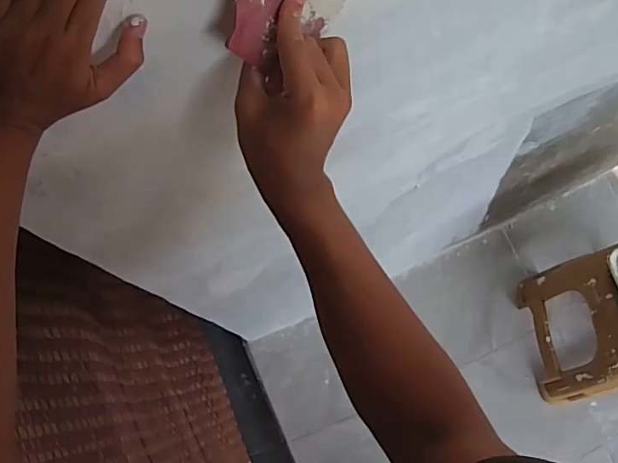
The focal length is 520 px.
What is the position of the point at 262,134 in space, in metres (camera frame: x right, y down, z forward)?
(-0.033, -0.068, 0.360)

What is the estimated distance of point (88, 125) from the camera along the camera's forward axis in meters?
0.394

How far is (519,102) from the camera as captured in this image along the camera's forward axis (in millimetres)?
700

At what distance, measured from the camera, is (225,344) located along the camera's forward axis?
1.480 m

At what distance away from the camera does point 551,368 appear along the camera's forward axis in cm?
118.5

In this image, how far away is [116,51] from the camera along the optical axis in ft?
1.007

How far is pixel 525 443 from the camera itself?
1.248m

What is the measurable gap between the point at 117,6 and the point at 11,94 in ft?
0.289

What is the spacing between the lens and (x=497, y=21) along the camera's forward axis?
1.580ft

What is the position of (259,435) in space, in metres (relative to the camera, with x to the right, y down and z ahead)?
(-0.137, 0.555, 1.340)

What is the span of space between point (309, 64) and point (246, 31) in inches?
1.91

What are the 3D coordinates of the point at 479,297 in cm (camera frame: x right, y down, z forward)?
(47.6, 18.7, 140.4)

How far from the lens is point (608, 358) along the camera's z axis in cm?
93.3

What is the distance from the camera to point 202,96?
1.390 ft
